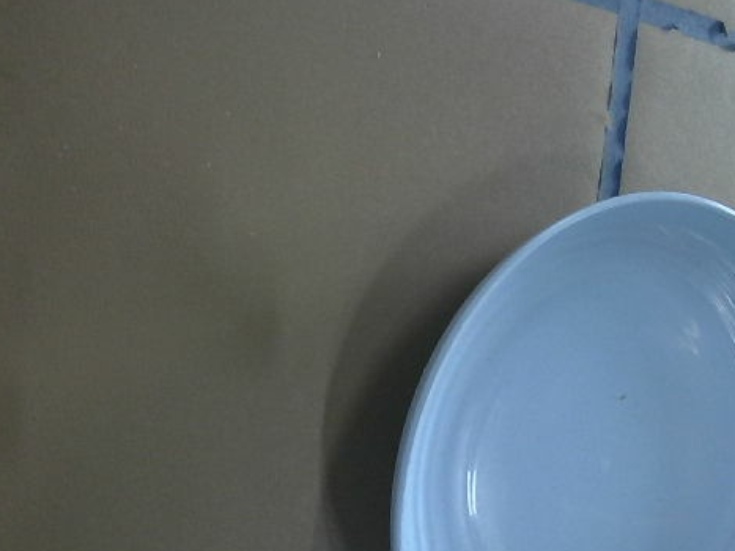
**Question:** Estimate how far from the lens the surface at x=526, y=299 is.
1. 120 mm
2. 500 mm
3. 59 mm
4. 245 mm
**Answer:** 4

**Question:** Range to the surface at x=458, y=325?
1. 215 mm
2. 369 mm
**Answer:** 1

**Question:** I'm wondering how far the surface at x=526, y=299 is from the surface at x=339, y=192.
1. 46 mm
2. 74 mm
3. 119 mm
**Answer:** 2

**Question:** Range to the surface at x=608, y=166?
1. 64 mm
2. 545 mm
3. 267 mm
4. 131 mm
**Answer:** 3

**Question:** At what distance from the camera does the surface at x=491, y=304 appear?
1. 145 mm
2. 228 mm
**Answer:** 2

